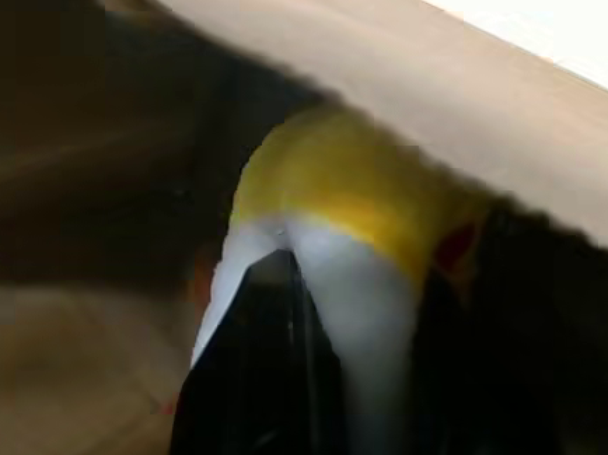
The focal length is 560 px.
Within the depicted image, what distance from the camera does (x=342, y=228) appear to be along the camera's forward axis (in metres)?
0.066

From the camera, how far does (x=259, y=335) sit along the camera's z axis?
0.062 meters

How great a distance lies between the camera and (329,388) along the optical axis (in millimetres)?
61

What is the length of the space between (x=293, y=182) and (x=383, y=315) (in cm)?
2.0

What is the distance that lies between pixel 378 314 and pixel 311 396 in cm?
1.3

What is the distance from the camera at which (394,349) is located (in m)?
0.063

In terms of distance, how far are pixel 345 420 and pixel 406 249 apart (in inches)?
0.82

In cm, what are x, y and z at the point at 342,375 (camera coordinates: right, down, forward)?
(0.4, 1.7, 6.2)

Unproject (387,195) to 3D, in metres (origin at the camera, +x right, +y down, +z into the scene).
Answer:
(0.010, -0.004, 0.070)

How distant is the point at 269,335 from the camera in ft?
0.205

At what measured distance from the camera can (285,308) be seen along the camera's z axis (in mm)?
66

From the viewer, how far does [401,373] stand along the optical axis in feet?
0.205

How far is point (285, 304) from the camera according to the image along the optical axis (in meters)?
0.067

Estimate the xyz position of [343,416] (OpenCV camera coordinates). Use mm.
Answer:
(4, 20, 60)

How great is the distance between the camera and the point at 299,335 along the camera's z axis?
0.209ft
